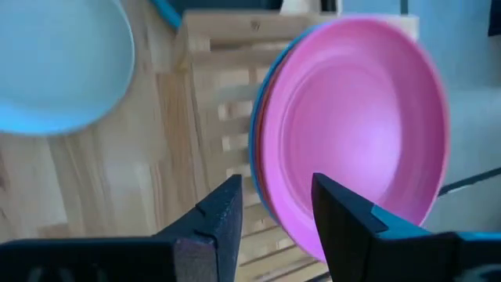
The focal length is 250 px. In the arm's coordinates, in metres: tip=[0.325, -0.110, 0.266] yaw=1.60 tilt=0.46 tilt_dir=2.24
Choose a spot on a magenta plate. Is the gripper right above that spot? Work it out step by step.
Magenta plate: at (356, 126)
Spot straight below the gripper: (219, 152)
Error right in the picture ≈ 0.106 m
Error up in the picture ≈ 0.023 m
Picture right, in the arm's axes = (cos(yaw), sin(yaw)) = (cos(1.60), sin(1.60)) = (-0.029, 1.000)
Picture up, in the arm's axes = (-sin(yaw), cos(yaw)) = (-1.000, -0.029)
Move = error right × picture right + error up × picture up = 0.106 × (-0.029, 1.000) + 0.023 × (-1.000, -0.029) = (-0.026, 0.105) m
Goal = tip + move = (0.325, -0.110) + (-0.026, 0.105) = (0.299, -0.005) m
Length of the move = √((-0.026)² + 0.105²) = 0.108 m
Lined up (within 0.02 m)? 0.108 ≥ 0.02, so no
